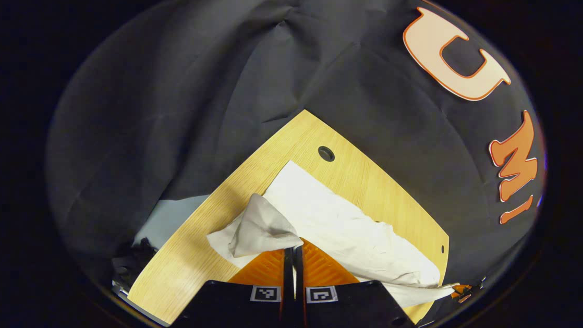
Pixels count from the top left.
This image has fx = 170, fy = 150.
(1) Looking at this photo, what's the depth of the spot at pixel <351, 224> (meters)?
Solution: Approximately 0.325 meters
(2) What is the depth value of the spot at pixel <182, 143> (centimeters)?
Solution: Approximately 45.6 centimeters
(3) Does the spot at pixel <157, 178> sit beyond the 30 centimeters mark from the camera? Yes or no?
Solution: Yes
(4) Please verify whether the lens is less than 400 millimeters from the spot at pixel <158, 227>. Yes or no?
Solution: No
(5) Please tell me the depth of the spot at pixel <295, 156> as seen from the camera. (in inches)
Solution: Approximately 15.0 inches
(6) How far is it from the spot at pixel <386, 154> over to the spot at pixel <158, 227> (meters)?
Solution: Approximately 1.170 meters
